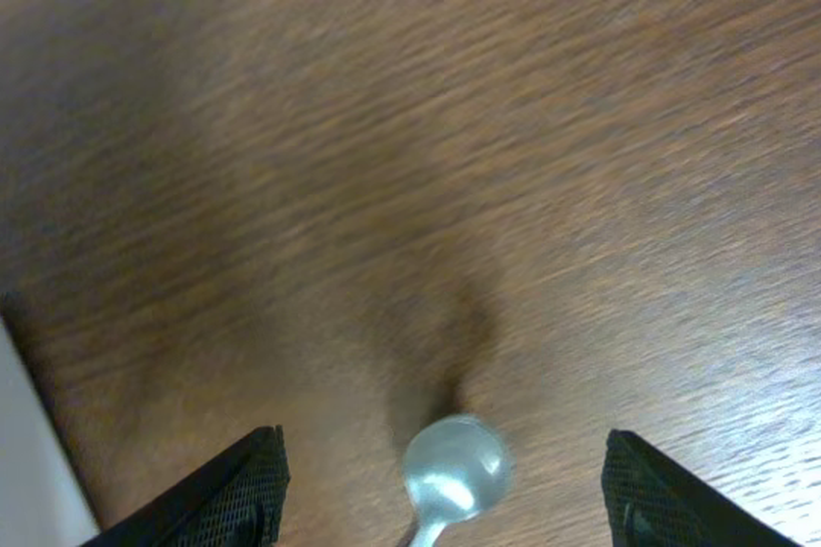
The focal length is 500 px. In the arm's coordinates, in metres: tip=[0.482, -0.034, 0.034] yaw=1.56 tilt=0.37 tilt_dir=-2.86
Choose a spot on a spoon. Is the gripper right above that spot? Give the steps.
Spoon: at (459, 464)
Going straight down, the gripper lands at: (456, 389)
Offset right in the picture ≈ 0.002 m
Offset up in the picture ≈ -0.015 m
Picture right, in the arm's axes = (cos(yaw), sin(yaw)) = (cos(1.56), sin(1.56)) = (0.011, 1.000)
Picture up, in the arm's axes = (-sin(yaw), cos(yaw)) = (-1.000, 0.011)
Move = offset right · picture right + offset up · picture up = 0.002 · (0.011, 1.000) + (-0.015) · (-1.000, 0.011) = (0.015, 0.002) m
Goal = tip + move = (0.482, -0.034) + (0.015, 0.002) = (0.497, -0.032) m
Length of the move = √(0.015² + 0.002²) = 0.015 m
Lined up (within 0.02 m)? 0.015 < 0.02, so yes
